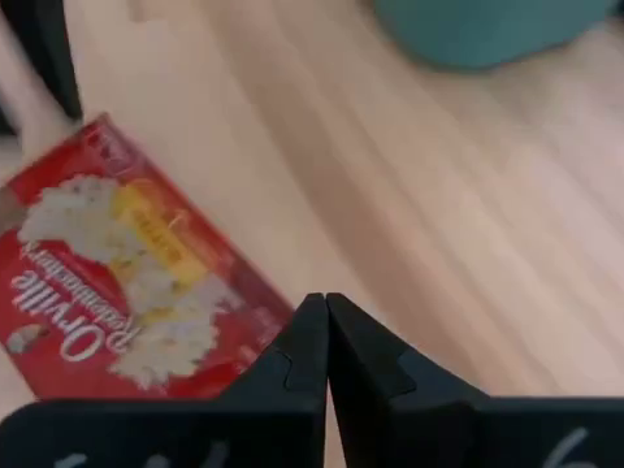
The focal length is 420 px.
**Question:** Point <98, 297> — depth (cm)? Roughly is fine.
**Answer:** Its depth is about 20 centimeters.

**Question:** Which object has the greater depth, point <285, 349> or point <310, 226>?
**Answer:** Point <310, 226> is deeper.

**Question:** Depth of point <394, 290> from the viewer (cm)? Roughly is fine.
**Answer:** About 21 centimeters from the camera.

**Question:** is point <89, 364> more distant from the lens than point <186, 155>
True or false?
**Answer:** false

**Question:** How long would a straight line from point <310, 226> to point <186, 155> be (cm)? Roughly is fine.
**Answer:** About 8 centimeters.

**Question:** Let me know the depth of point <601, 159>. (Unit: cm) Roughly is fine.
**Answer:** It's roughly 26 centimeters from the lens.

**Question:** If you stretched a string from point <601, 159> straight to point <285, 349>, how long would it be (cm)? Roughly is fine.
**Answer:** Roughly 27 centimeters in a straight line.

**Question:** Point <98, 297> and point <394, 290>: distance (cm)? Roughly is fine.
**Answer:** Somewhere around 14 centimeters.

